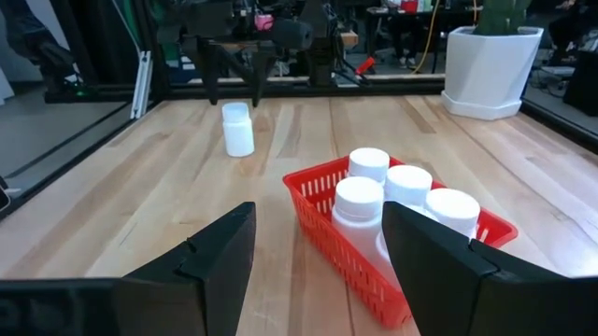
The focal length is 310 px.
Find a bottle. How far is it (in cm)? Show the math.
Position in the image: (237, 126)
Endpoints: (235, 103), (240, 156)
Apparent size = √((240 - 235)² + (156 - 103)²) = 53 px
Actual size ≈ 7.4 cm
Depth = focal length × actual size / apparent size = 310 × 7.4 / 53 = 43.3 cm
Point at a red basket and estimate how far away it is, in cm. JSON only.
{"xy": [312, 182], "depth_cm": 29.2}
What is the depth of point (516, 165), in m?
0.392
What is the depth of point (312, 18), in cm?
58.7
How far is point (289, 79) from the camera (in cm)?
72.1
